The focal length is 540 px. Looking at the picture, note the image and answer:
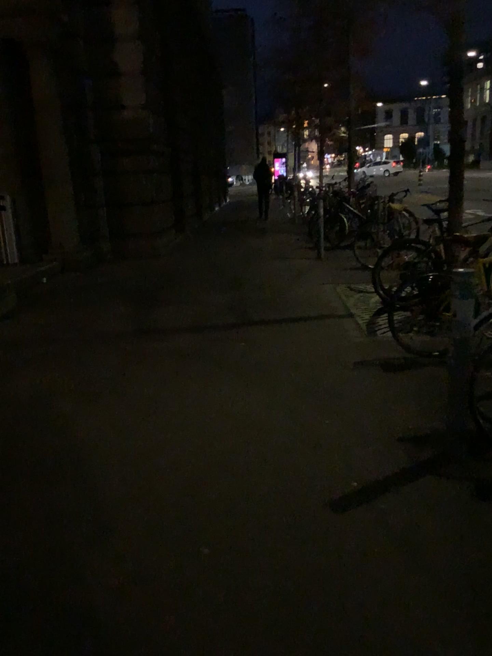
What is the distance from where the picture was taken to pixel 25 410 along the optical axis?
3.40m

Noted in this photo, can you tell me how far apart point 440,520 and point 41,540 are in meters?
1.64

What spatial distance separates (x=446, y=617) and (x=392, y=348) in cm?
281

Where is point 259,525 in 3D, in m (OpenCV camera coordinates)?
(0.06, 0.85, 2.26)

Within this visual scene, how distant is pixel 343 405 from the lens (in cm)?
338

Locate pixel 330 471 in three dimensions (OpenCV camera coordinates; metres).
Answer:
(0.42, 0.74, 2.65)

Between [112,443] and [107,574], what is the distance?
102cm

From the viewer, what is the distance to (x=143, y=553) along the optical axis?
210cm

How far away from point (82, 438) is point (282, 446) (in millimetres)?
1114

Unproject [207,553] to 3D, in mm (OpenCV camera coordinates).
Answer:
(-144, 898, 2094)

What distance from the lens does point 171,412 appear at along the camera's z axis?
3305 mm

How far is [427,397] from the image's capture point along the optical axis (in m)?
3.50

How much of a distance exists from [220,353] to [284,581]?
2484 mm

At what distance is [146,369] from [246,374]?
0.75 meters

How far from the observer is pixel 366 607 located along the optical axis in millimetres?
1817

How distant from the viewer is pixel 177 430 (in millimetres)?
3080

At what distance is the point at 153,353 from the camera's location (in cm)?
434

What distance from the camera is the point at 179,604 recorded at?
1854 mm
